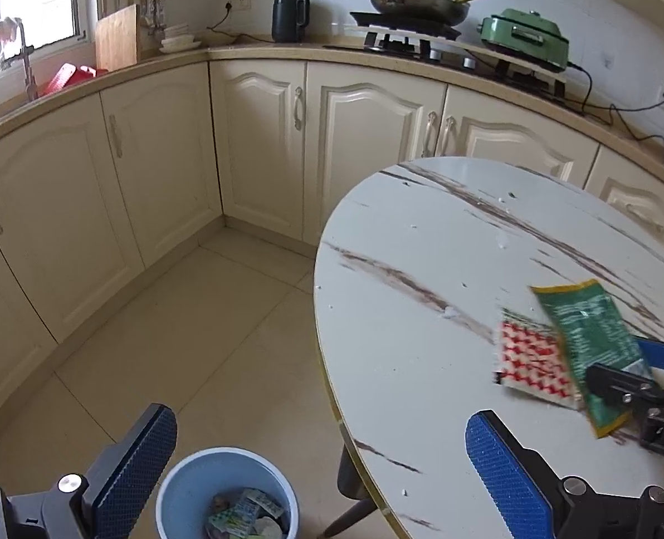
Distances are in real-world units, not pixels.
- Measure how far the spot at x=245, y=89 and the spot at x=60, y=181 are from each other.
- 26.0 in
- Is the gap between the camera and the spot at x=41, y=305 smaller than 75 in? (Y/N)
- Y
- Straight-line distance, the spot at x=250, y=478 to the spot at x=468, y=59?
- 46.8 in
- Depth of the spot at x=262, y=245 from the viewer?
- 59.9 in
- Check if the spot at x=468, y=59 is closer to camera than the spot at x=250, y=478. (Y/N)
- N
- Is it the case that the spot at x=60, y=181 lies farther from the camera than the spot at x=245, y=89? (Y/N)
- N
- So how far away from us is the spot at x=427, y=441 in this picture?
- 6.6 in
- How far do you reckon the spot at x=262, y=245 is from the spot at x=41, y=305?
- 36.7 in
